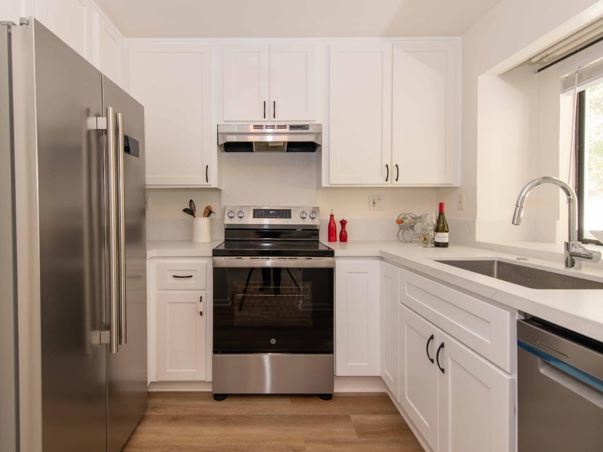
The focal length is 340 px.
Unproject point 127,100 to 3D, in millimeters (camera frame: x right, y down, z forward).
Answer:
(-818, -590, 1541)

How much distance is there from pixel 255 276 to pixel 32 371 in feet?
3.83

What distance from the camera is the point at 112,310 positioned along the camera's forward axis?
1.31 m

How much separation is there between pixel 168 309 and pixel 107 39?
1.68 metres

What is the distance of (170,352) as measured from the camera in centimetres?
206

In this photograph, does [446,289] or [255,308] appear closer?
[446,289]

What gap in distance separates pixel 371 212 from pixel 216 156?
4.11ft

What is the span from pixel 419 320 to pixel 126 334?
1298 mm

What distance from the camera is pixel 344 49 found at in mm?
2286

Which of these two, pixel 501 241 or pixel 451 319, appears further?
pixel 501 241

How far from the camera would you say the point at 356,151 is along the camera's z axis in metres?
2.35

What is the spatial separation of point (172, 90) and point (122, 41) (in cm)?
46

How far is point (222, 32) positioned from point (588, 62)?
204 centimetres

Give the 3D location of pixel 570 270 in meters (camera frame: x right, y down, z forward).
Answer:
(1.04, 0.17, 1.37)

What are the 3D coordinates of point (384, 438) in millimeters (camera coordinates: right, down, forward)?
(411, 1053, 1752)

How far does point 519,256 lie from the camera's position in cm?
180

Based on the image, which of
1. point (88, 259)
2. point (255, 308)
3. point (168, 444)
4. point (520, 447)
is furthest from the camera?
point (255, 308)

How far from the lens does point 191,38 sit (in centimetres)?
222

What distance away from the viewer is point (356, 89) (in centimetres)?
231

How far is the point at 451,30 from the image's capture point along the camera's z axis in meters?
2.24

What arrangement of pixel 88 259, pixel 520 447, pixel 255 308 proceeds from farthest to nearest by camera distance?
pixel 255 308 > pixel 88 259 > pixel 520 447

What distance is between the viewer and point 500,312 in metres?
1.04

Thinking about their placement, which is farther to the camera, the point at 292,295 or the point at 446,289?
the point at 292,295
